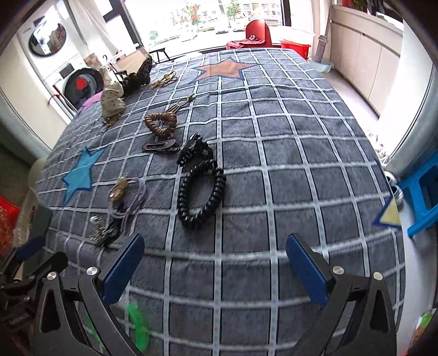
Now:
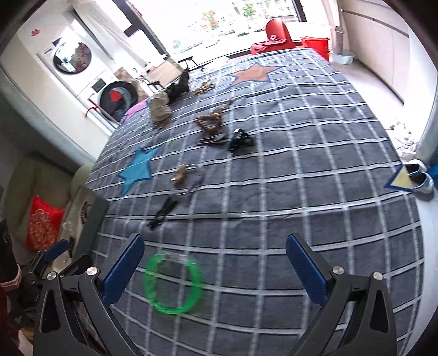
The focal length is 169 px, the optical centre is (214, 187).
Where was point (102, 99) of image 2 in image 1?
[67, 86]
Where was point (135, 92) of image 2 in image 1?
[102, 81]
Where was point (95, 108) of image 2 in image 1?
[58, 96]
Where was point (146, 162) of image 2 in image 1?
[88, 166]
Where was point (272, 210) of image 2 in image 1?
[230, 253]
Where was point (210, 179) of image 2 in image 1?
[153, 200]
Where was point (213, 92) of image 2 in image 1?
[173, 86]
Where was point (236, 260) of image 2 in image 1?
[184, 310]
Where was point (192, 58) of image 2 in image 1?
[164, 50]
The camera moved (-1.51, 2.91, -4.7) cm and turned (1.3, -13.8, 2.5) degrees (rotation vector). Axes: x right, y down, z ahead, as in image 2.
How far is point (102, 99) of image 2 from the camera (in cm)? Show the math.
Same point in image 1: (67, 86)
Lens distortion: too large to triangulate
Depth ≈ 131.2 cm
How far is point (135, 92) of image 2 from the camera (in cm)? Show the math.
Same point in image 1: (102, 81)
Lens distortion: too large to triangulate
Depth ≈ 160.4 cm
